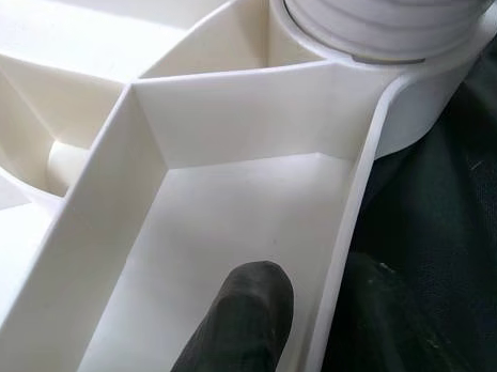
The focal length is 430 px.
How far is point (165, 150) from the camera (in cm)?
14.0
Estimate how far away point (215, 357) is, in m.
0.062
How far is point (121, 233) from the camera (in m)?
0.125
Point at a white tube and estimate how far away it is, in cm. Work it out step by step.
Position in the image: (392, 26)
Endpoints: (299, 25), (474, 25)
Size in the image = 474 - 299 = 175 px
Actual size ≈ 4.2 cm
Depth = focal length × actual size / size in the image = 430 × 4.2 / 175 = 10.3 cm
